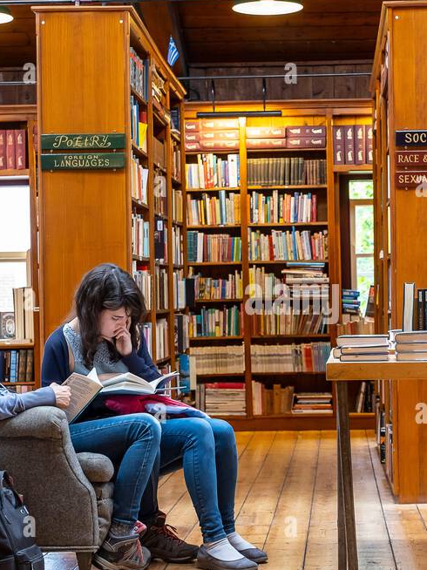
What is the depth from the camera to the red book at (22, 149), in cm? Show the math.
Edges: (21, 129), (22, 169)
True size across the view ≈ 33.2 cm
Size in pixels = √((22 - 21)² + (169 - 129)²) = 40 px
Focal length ≈ 1000 px
Distance = focal length · true size / size in pixels = 1000 · 33.2 / 40 = 830.0 cm
